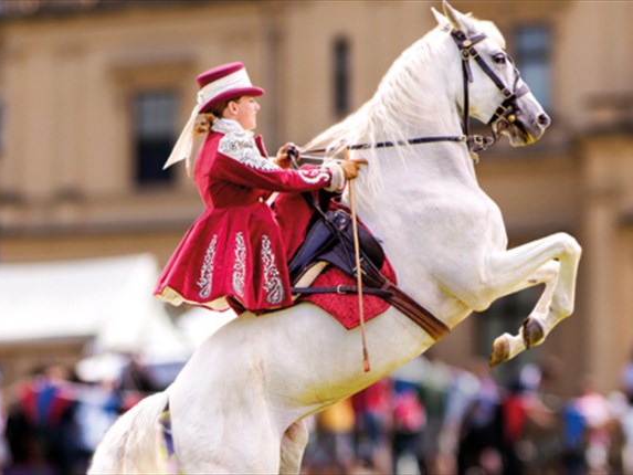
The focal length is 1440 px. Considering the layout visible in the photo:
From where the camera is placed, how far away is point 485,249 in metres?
6.95

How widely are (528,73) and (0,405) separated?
16937 mm

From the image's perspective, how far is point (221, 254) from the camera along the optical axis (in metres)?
6.90

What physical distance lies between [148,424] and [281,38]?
101 feet

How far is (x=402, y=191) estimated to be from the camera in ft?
23.2

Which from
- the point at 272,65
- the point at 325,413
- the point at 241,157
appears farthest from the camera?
the point at 272,65

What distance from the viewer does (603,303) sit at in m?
31.6

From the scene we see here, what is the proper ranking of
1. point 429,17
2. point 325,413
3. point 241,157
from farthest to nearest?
point 429,17
point 325,413
point 241,157

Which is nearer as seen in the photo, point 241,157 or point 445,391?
point 241,157

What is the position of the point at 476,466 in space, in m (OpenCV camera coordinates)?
(2.27, 3.25, 20.49)

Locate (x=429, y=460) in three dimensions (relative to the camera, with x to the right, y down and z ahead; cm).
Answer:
(180, 355, 2303)

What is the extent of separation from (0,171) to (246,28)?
10.8 meters

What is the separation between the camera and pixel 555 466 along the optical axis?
841 inches

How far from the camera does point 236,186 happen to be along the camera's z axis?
6.95m

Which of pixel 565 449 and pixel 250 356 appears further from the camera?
pixel 565 449

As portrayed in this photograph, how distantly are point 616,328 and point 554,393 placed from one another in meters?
2.14

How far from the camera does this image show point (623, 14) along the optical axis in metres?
33.6

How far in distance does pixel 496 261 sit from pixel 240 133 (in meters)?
1.37

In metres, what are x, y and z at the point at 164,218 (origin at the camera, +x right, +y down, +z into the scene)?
(-4.09, -0.52, 38.72)

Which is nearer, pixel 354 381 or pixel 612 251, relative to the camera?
pixel 354 381

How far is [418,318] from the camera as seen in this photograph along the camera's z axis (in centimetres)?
691

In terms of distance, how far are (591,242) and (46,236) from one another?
15381 millimetres

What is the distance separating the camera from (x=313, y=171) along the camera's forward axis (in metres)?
6.92
